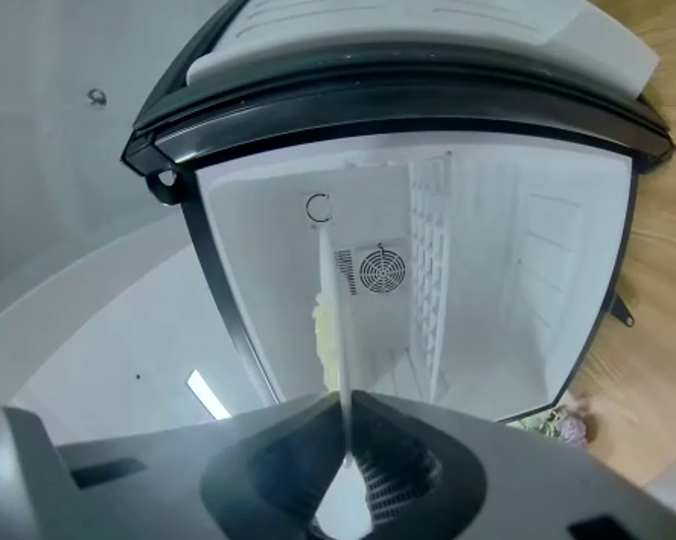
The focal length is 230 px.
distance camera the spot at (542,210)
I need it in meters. 0.262 m
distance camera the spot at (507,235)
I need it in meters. 0.335 m
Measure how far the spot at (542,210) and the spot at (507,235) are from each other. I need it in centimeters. 7.9 cm
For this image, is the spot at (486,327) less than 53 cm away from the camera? yes
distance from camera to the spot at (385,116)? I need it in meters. 0.112 m
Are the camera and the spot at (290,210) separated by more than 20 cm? yes
